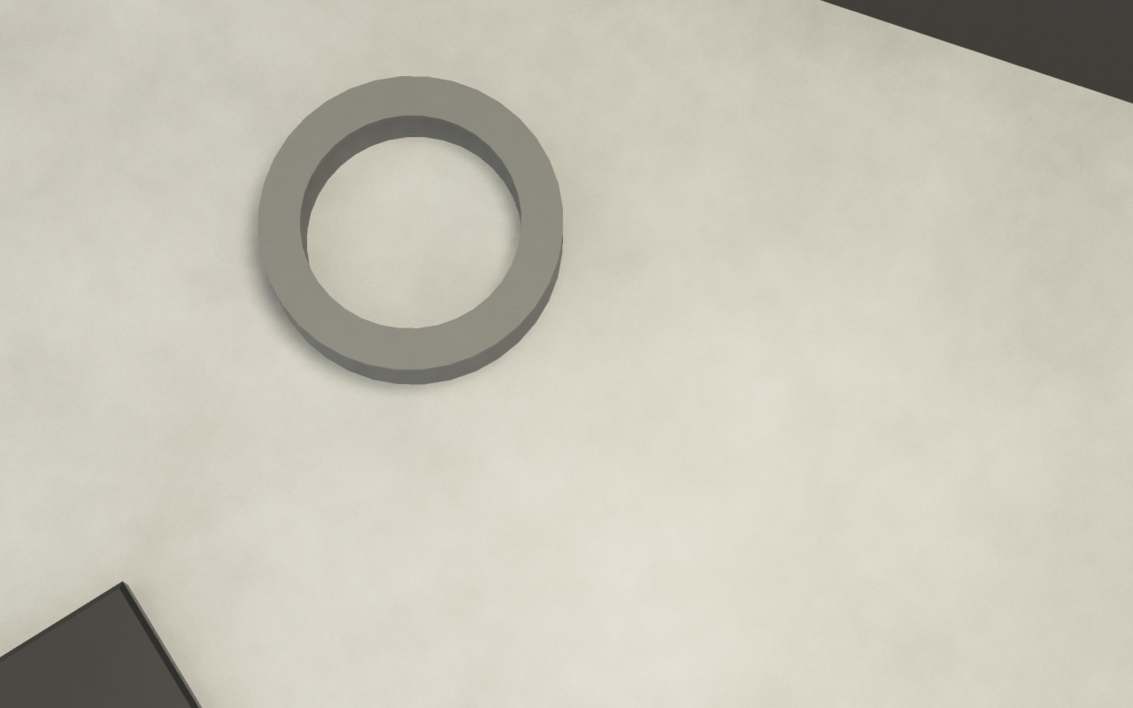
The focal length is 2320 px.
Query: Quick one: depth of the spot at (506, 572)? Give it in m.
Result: Approximately 0.794 m
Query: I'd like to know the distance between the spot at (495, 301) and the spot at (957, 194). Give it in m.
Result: Approximately 0.171 m
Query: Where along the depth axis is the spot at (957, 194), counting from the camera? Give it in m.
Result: Approximately 0.826 m
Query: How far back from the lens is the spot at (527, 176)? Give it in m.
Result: Approximately 0.801 m
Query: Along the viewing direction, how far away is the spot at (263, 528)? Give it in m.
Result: Approximately 0.797 m
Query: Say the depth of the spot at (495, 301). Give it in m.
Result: Approximately 0.791 m
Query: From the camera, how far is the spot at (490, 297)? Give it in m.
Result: Approximately 0.791 m
